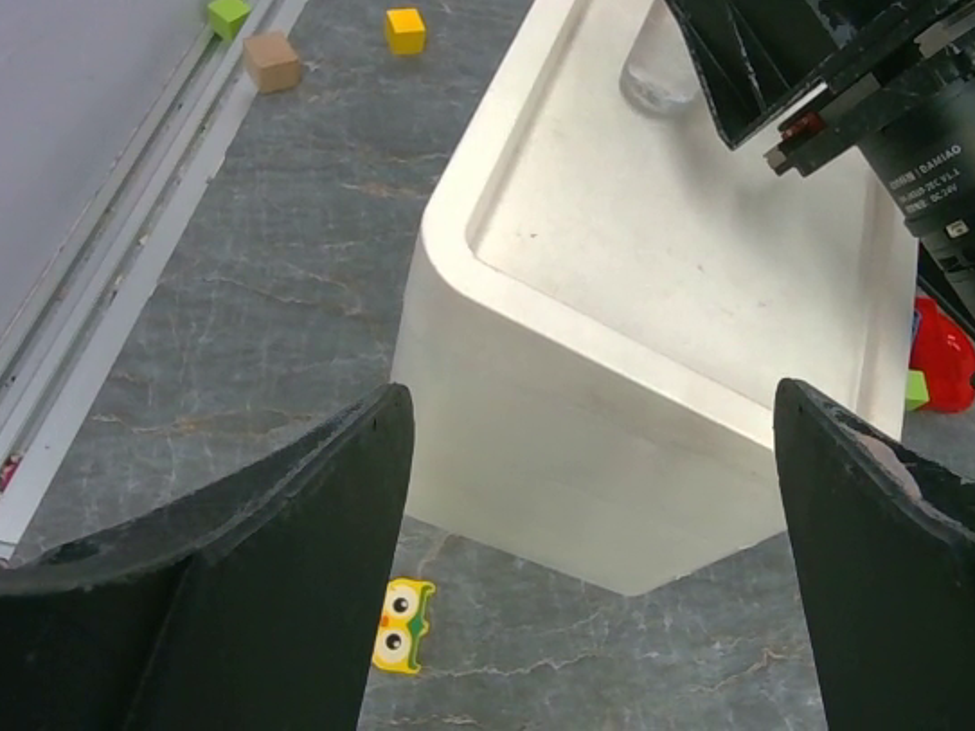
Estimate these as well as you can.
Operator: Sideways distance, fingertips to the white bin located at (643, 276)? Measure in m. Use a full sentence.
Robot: Centering the tool tip on the white bin located at (643, 276) calls for a sideways translation of 0.020 meters to the right.
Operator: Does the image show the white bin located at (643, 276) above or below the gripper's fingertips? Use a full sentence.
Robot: In the image, the white bin located at (643, 276) is above the gripper's fingertips.
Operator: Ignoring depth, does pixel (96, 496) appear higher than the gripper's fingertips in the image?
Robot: No.
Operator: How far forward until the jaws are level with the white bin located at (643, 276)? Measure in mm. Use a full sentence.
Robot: Ignoring sideways offset, the white bin located at (643, 276) is ahead of the fingertips along the gripper's axis by 123 millimeters.
